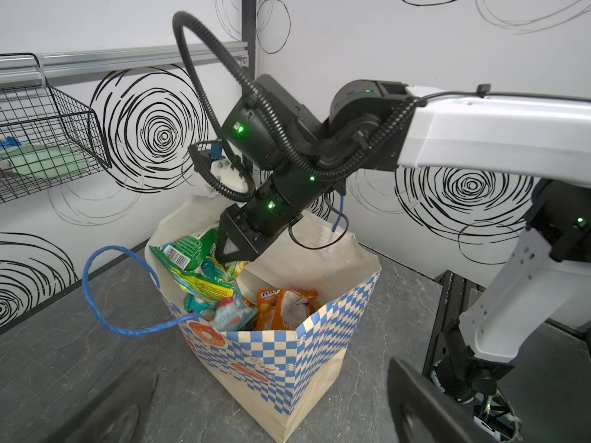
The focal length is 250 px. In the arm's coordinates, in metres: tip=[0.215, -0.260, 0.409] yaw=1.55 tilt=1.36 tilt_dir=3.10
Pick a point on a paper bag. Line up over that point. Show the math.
Paper bag: at (277, 369)
Spot straight below the gripper: below the picture
Error right in the picture ≈ 0.020 m
Error up in the picture ≈ 0.078 m
Picture right, in the arm's axes = (cos(yaw), sin(yaw)) = (cos(1.55), sin(1.55)) = (0.021, 1.000)
Picture up, in the arm's axes = (-sin(yaw), cos(yaw)) = (-1.000, 0.021)
Move = error right × picture right + error up × picture up = 0.020 × (0.021, 1.000) + 0.078 × (-1.000, 0.021) = (-0.078, 0.022) m
New position = tip + move = (0.215, -0.260) + (-0.078, 0.022) = (0.137, -0.238) m
Length of the move = √((-0.078)² + 0.022²) = 0.081 m
Lined up before the move (within 0.02 m)? 0.081 ≥ 0.02, so no
